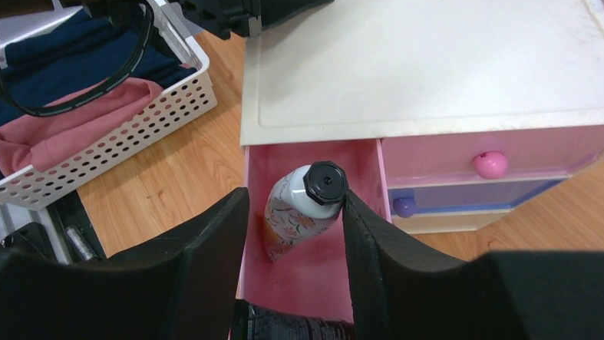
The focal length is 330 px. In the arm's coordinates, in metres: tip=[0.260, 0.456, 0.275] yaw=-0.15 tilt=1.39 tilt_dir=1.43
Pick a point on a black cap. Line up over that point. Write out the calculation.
Black cap: pixel (325, 179)
Spot straight below the gripper: (292, 197)
Offset right in the picture: about 0.015 m
Offset up in the picture: about 0.000 m
Picture right, in the arm's axes = (cos(yaw), sin(yaw)) = (cos(-0.15), sin(-0.15)) = (0.989, -0.149)
Picture up, in the arm's axes = (-sin(yaw), cos(yaw)) = (0.149, 0.989)
Move = offset right * picture right + offset up * picture up = 0.015 * (0.989, -0.149) + 0.000 * (0.149, 0.989) = (0.015, -0.002) m
Target = tip + move = (0.260, 0.456) + (0.015, -0.002) = (0.275, 0.454) m
Distance to move = sqrt(0.015^2 + (-0.002)^2) = 0.015 m
Lined up to begin with (within 0.02 m)? 0.015 < 0.02, so yes
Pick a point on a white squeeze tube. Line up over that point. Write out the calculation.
White squeeze tube: pixel (307, 194)
Spot straight below the gripper: (292, 197)
Offset right in the picture: about 0.007 m
Offset up in the picture: about -0.005 m
Picture right, in the arm's axes = (cos(yaw), sin(yaw)) = (cos(-0.15), sin(-0.15)) = (0.989, -0.149)
Picture up, in the arm's axes = (-sin(yaw), cos(yaw)) = (0.149, 0.989)
Move = offset right * picture right + offset up * picture up = 0.007 * (0.989, -0.149) + (-0.005) * (0.149, 0.989) = (0.006, -0.006) m
Target = tip + move = (0.260, 0.456) + (0.006, -0.006) = (0.266, 0.450) m
Distance to move = sqrt(0.006^2 + (-0.006)^2) = 0.008 m
Lined up to begin with (within 0.02 m)? 0.008 < 0.02, so yes
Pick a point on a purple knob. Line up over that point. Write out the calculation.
Purple knob: pixel (404, 206)
Spot straight below the gripper: (292, 197)
Offset right in the picture: about 0.085 m
Offset up in the picture: about 0.042 m (as if seen from straight overhead; perspective puts the point's pixel below the landing spot)
Picture right, in the arm's axes = (cos(yaw), sin(yaw)) = (cos(-0.15), sin(-0.15)) = (0.989, -0.149)
Picture up, in the arm's axes = (-sin(yaw), cos(yaw)) = (0.149, 0.989)
Move = offset right * picture right + offset up * picture up = 0.085 * (0.989, -0.149) + 0.042 * (0.149, 0.989) = (0.090, 0.029) m
Target = tip + move = (0.260, 0.456) + (0.090, 0.029) = (0.350, 0.485) m
Distance to move = sqrt(0.090^2 + 0.029^2) = 0.095 m
Lined up to begin with (within 0.02 m)? 0.095 >= 0.02, so no
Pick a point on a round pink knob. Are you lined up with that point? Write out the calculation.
Round pink knob: pixel (490, 163)
Spot straight below the gripper: (292, 197)
Offset right in the picture: about 0.118 m
Offset up in the picture: about 0.038 m
Picture right, in the arm's axes = (cos(yaw), sin(yaw)) = (cos(-0.15), sin(-0.15)) = (0.989, -0.149)
Picture up, in the arm's axes = (-sin(yaw), cos(yaw)) = (0.149, 0.989)
Move = offset right * picture right + offset up * picture up = 0.118 * (0.989, -0.149) + 0.038 * (0.149, 0.989) = (0.122, 0.020) m
Target = tip + move = (0.260, 0.456) + (0.122, 0.020) = (0.382, 0.476) m
Distance to move = sqrt(0.122^2 + 0.020^2) = 0.124 m
Lined up (within 0.02 m)? 0.124 >= 0.02, so no
